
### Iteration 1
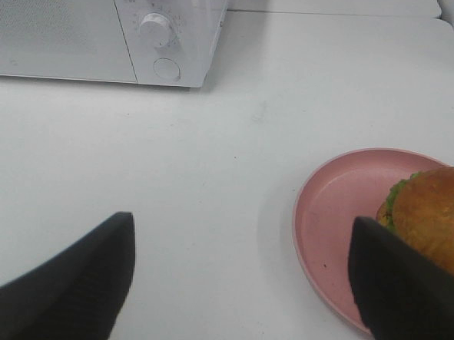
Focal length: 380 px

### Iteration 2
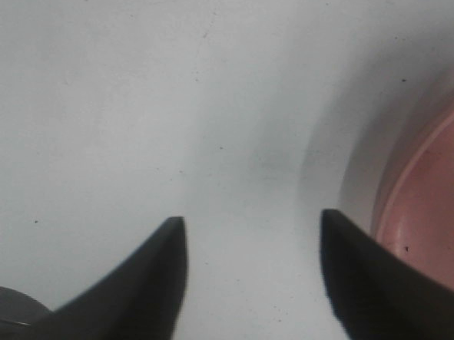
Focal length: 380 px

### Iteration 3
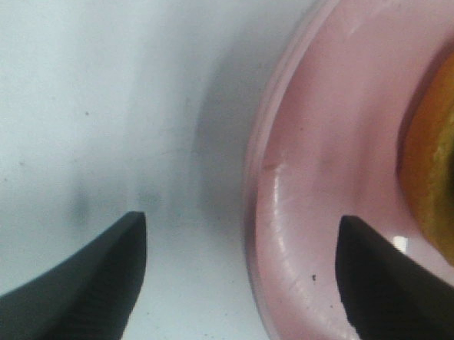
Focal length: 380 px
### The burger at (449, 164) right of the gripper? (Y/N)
Y

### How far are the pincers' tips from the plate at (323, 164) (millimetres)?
44

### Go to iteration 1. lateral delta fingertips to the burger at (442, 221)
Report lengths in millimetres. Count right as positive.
153

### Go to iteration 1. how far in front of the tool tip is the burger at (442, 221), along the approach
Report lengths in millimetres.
152

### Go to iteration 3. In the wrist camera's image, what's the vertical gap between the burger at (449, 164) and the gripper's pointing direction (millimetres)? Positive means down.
-17

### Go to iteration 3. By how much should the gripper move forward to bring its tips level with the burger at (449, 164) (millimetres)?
20

